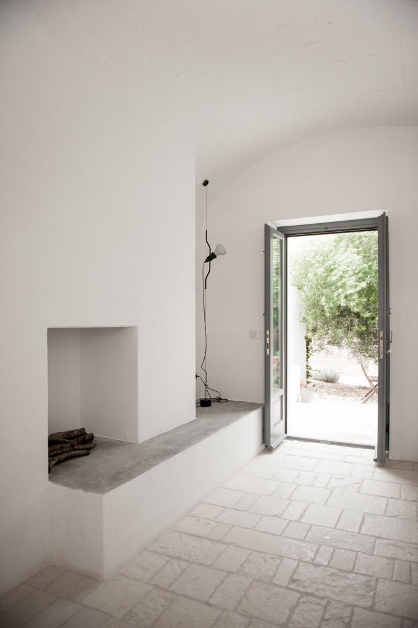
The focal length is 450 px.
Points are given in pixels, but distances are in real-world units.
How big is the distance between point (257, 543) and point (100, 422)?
139cm

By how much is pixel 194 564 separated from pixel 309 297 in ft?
23.2

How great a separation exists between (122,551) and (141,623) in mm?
496

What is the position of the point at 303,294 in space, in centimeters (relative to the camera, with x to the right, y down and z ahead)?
(190, -40, 898)

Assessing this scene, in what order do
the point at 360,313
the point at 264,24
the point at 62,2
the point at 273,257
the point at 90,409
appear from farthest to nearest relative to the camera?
the point at 360,313, the point at 273,257, the point at 90,409, the point at 264,24, the point at 62,2

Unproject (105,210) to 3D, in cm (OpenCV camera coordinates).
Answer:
(-67, -67, 286)

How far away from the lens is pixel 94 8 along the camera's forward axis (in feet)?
7.77

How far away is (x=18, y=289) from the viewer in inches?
88.5

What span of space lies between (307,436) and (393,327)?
154 cm

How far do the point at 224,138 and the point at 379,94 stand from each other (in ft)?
4.42

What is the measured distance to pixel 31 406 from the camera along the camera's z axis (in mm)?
2332

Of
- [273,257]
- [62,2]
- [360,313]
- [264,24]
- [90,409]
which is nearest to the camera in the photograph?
[62,2]

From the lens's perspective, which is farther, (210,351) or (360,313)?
(360,313)

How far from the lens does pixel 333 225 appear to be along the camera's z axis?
15.4ft

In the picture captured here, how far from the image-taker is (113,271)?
9.59 feet

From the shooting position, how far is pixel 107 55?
8.95ft

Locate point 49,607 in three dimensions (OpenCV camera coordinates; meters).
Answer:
(-0.72, 1.33, 2.02)

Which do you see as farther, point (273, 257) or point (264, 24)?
point (273, 257)

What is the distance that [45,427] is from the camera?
7.95 ft

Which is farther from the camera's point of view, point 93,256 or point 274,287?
point 274,287

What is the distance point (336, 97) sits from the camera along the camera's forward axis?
12.2ft

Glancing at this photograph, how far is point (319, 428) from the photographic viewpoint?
215 inches

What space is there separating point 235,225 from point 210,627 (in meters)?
3.82
